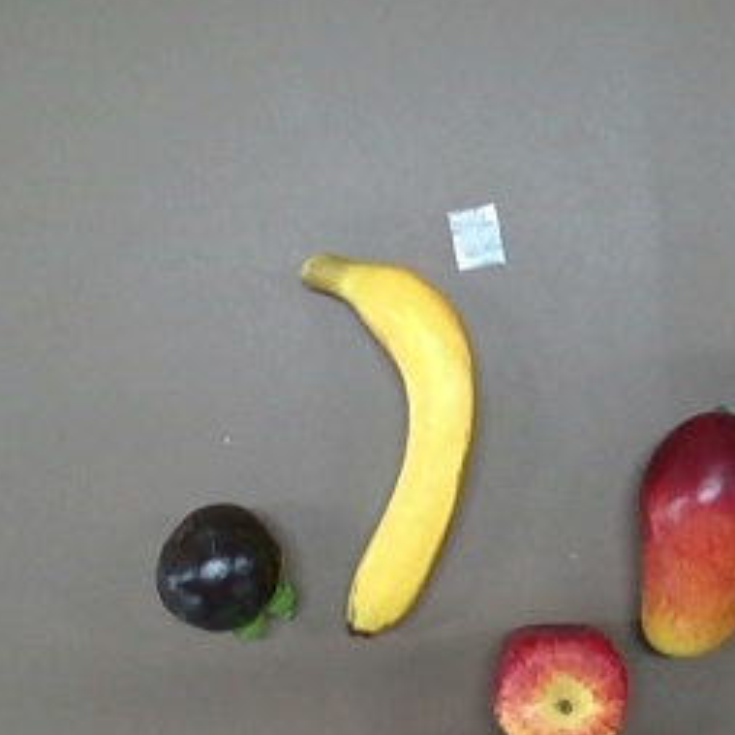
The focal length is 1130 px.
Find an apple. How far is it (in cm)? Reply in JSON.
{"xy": [562, 678], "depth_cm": 53.4}
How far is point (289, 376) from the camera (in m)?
0.575
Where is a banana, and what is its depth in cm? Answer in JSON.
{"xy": [405, 315], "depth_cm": 54.4}
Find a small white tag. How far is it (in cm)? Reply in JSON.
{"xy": [477, 228], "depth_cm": 56.7}
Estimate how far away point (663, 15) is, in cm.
55.4
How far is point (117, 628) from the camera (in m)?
0.590
